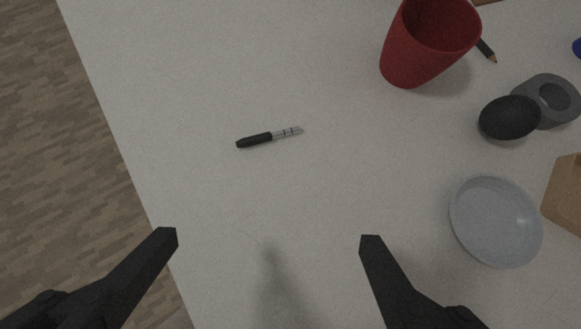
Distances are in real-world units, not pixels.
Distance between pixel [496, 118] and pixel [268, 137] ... 20.9 cm
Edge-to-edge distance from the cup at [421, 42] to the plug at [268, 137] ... 10.8 cm
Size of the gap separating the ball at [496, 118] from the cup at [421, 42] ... 5.2 cm
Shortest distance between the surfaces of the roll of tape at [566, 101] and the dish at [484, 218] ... 7.7 cm
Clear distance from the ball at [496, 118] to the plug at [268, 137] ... 17.5 cm
